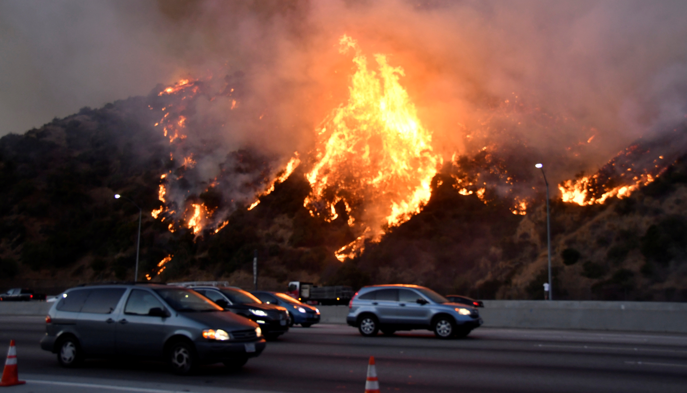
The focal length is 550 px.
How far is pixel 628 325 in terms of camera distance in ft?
65.8

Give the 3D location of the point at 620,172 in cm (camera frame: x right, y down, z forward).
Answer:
(2797, -241, 5528)

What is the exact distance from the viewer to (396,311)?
54.5 ft

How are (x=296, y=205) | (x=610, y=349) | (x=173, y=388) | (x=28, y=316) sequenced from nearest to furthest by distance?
(x=173, y=388)
(x=610, y=349)
(x=28, y=316)
(x=296, y=205)

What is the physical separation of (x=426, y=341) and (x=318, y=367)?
5.67 meters

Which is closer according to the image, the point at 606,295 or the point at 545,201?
the point at 606,295

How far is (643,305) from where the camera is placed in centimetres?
3219

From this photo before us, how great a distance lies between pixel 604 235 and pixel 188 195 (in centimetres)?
5392

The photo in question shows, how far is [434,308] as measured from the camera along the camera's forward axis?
16.0 metres

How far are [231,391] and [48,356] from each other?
5778 millimetres

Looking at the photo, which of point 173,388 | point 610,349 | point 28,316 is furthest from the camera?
point 28,316

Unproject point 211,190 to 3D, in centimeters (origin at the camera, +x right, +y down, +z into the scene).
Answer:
(-1851, -85, 7669)

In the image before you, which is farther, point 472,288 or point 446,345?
point 472,288

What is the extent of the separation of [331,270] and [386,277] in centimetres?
643

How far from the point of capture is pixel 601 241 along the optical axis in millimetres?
48812

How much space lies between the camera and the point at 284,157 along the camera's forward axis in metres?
79.3

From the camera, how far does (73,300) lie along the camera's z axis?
1041cm

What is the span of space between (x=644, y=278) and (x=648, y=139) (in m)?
20.4

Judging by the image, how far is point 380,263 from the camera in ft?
188

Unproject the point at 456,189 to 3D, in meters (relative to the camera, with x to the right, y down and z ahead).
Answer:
(13.72, -0.85, 66.50)

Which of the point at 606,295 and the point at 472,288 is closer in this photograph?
the point at 606,295

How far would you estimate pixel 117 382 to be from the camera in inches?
337

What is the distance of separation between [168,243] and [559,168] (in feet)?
159
